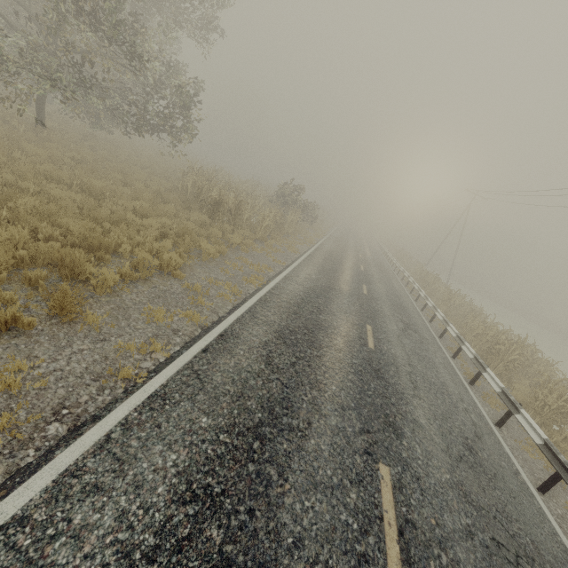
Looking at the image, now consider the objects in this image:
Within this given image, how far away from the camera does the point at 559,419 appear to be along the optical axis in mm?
8797

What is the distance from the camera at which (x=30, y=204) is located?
268 inches

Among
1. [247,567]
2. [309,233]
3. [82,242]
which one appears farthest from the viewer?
[309,233]

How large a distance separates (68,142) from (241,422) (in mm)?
17907

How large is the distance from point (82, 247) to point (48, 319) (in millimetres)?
3244

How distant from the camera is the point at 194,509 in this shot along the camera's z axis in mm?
2873

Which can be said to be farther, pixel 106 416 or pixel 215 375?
pixel 215 375

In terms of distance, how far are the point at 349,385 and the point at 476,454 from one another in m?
2.98

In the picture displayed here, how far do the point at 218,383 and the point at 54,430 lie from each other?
206 cm

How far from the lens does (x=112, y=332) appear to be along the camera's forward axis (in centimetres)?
483

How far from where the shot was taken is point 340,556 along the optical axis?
304 centimetres

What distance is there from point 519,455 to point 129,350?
9.36 meters

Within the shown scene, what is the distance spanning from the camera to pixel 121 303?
18.3 feet

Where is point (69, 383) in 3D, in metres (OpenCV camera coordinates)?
(-2.80, 1.30, 3.71)

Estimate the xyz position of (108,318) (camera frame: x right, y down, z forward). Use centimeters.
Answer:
(-314, 61, 509)

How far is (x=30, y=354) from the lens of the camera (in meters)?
3.83

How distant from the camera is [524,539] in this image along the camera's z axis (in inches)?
176

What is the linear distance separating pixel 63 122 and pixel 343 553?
2536 centimetres

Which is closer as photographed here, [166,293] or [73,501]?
[73,501]

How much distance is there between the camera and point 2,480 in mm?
2600

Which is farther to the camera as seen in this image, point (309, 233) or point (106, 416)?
point (309, 233)

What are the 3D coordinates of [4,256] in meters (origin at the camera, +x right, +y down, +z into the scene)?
(-4.73, -0.46, 4.82)

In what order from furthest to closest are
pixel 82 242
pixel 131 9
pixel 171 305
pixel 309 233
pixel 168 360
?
1. pixel 309 233
2. pixel 131 9
3. pixel 82 242
4. pixel 171 305
5. pixel 168 360
